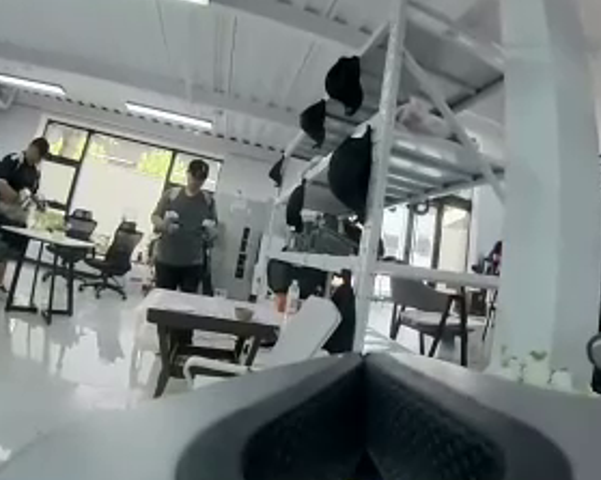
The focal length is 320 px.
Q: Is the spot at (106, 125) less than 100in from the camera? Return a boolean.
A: false
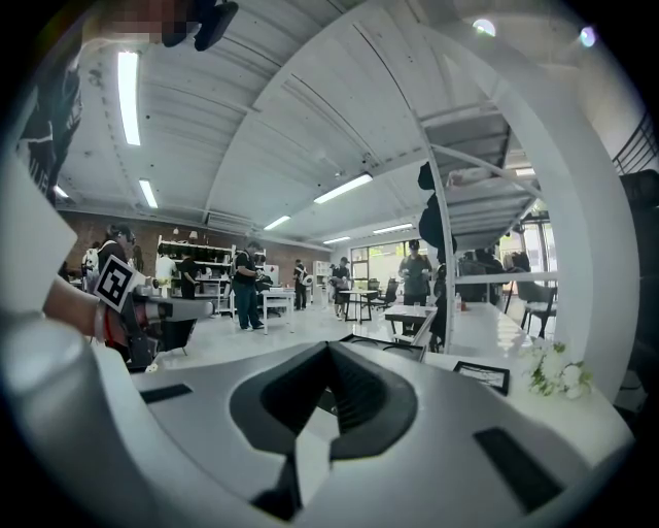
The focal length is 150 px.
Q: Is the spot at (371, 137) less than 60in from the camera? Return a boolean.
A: false
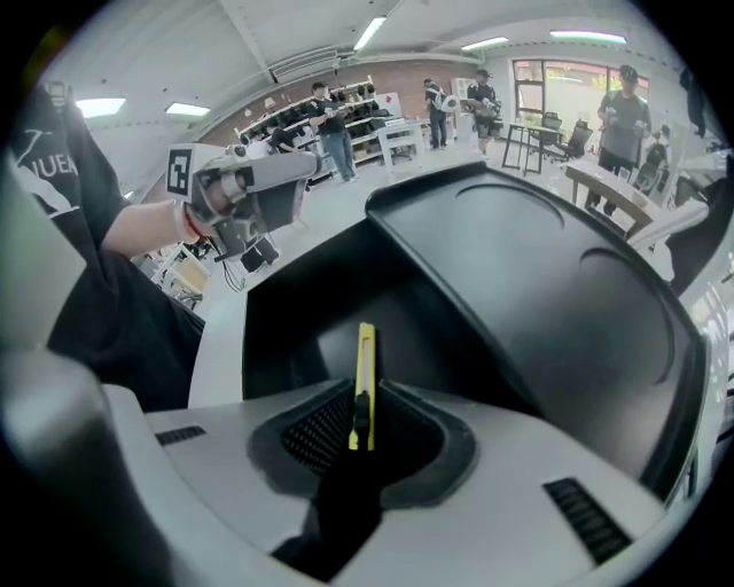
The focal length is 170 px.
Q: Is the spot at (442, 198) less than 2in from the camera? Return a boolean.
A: false
